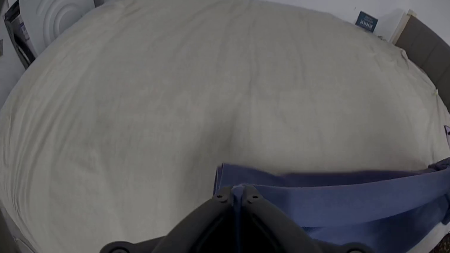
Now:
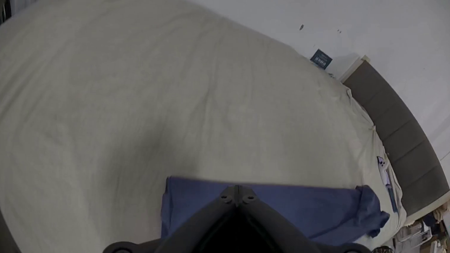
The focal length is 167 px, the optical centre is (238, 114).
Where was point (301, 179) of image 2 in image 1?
[372, 168]
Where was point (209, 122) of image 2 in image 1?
[256, 117]
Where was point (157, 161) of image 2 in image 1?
[199, 175]
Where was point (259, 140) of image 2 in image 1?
[320, 128]
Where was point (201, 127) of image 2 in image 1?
[248, 125]
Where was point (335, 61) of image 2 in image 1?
[381, 21]
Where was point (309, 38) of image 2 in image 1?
[347, 1]
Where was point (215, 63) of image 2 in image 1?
[253, 47]
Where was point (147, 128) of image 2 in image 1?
[184, 137]
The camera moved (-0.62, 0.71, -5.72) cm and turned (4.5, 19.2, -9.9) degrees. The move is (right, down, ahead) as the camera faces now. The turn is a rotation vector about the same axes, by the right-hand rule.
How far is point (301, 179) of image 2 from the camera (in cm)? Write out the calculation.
In image 1: (372, 168)
Lens distortion: too large to triangulate
Depth by eye ≈ 34.8 cm
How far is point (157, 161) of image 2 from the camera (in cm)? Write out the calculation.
In image 1: (199, 175)
Lens distortion: too large to triangulate
Depth by eye ≈ 22.6 cm
